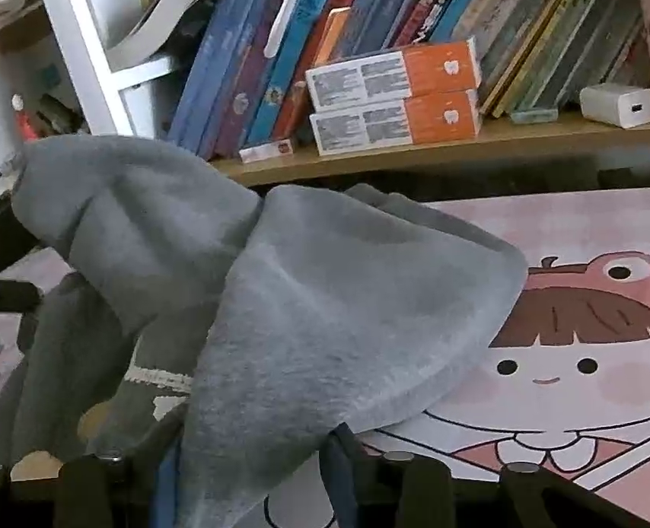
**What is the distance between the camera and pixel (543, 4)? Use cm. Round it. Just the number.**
43

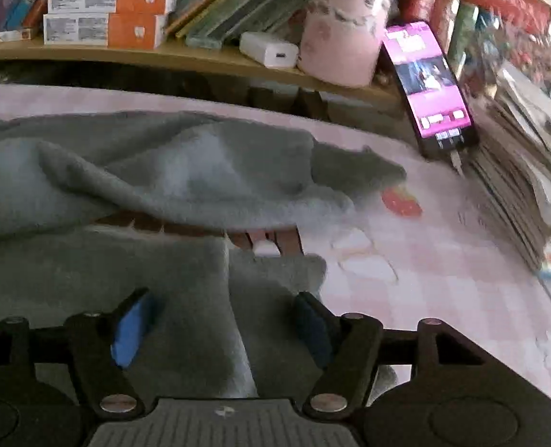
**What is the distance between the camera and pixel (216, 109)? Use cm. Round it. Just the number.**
34

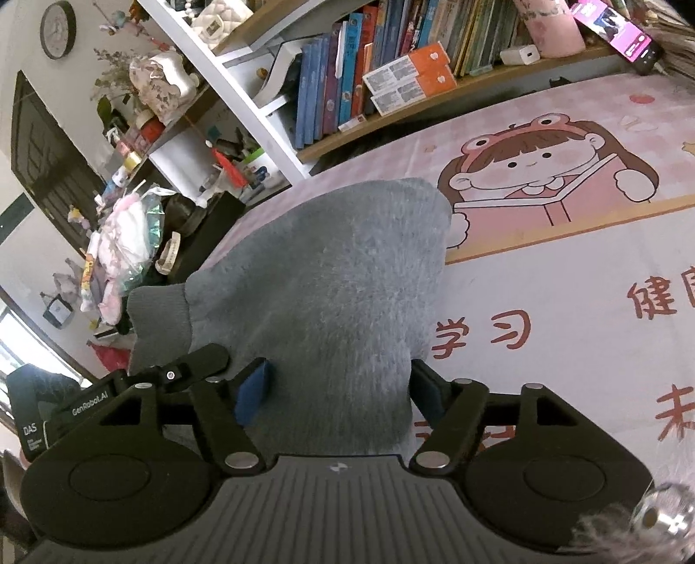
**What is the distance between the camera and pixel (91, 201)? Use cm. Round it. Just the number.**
146

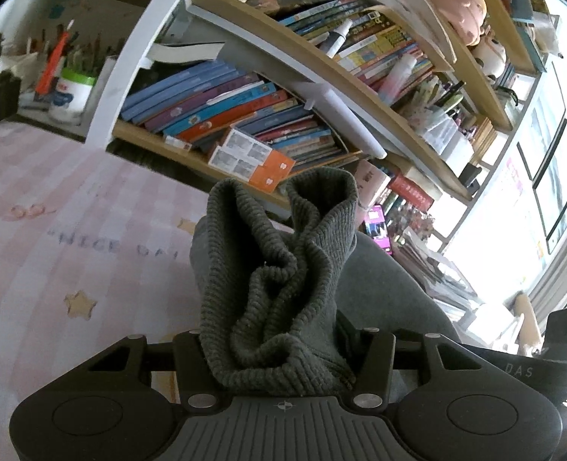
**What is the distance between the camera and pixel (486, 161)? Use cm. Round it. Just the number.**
74

